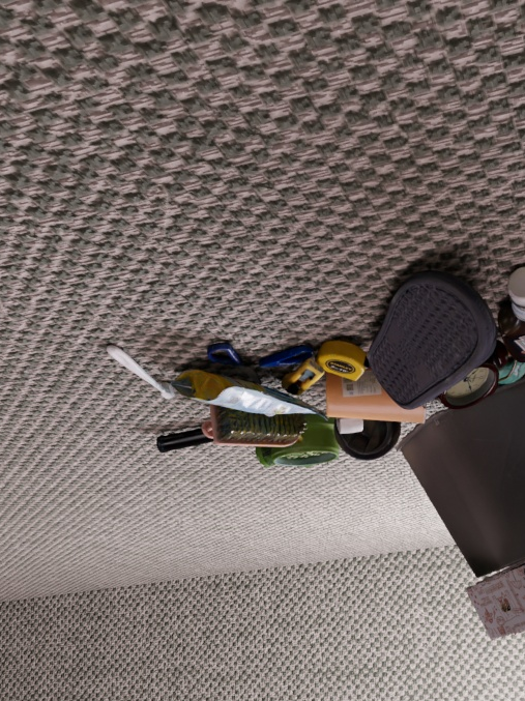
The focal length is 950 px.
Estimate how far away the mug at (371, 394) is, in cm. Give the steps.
Edges: (325, 401), (424, 408)
True size parallel to the image plane ≈ 12.4 cm
Apparent size = √((424 − 325)² + (408 − 401)²) = 99 px
Distance from the camera = focal length × true size ÷ apparent size = 950 × 12.4 ÷ 99 = 119.0 cm
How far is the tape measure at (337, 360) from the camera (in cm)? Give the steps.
Edges: (317, 350), (366, 368)
True size parallel to the image plane ≈ 6.1 cm
Apparent size = √((366 − 317)² + (368 − 350)²) = 52 px
Distance from the camera = focal length × true size ÷ apparent size = 950 × 6.1 ÷ 52 = 111.4 cm
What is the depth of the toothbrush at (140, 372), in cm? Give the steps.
Edges: (107, 345), (174, 397)
True size parallel to the image plane ≈ 10.0 cm
Apparent size = √((174 − 107)² + (397 − 345)²) = 85 px
Distance from the camera = focal length × true size ÷ apparent size = 950 × 10.0 ÷ 85 = 111.8 cm
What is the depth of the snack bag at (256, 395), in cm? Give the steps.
Edges: (172, 379), (323, 415)
True size parallel to the image plane ≈ 19.1 cm
Apparent size = √((323 − 172)² + (415 − 379)²) = 155 px
Distance from the camera = focal length × true size ÷ apparent size = 950 × 19.1 ÷ 155 = 117.1 cm
